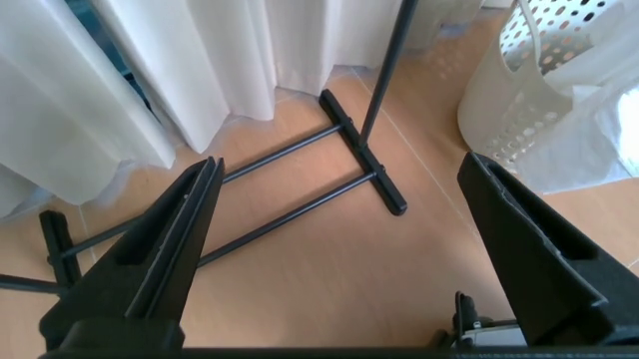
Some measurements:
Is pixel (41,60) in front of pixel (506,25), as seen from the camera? yes
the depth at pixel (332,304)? around 73.7 cm
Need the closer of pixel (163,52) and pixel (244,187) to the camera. pixel (163,52)
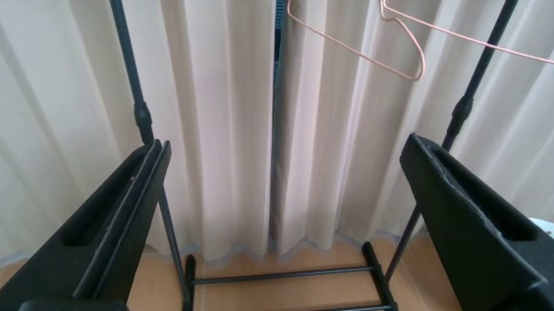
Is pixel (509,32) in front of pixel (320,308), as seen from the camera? yes
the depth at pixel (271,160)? around 106.7 cm
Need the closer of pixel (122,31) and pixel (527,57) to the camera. pixel (122,31)
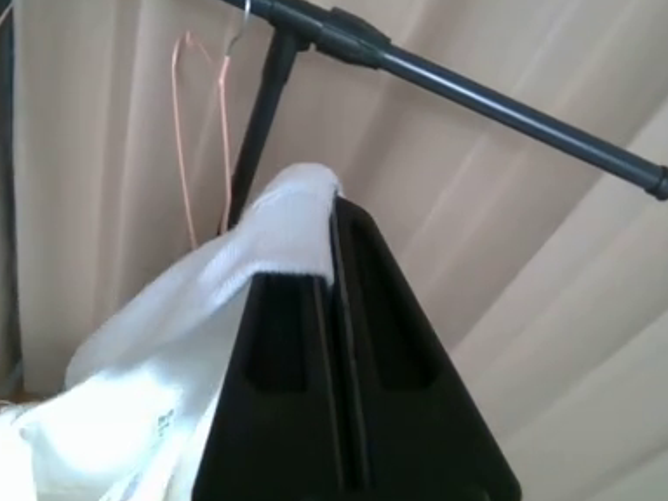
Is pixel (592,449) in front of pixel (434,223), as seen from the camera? no
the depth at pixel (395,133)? around 71.6 cm
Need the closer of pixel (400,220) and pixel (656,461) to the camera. pixel (400,220)
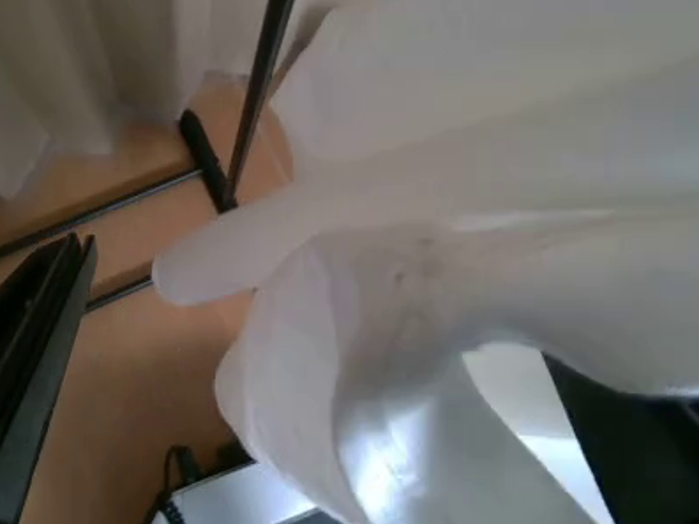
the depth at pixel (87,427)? around 100.1 cm
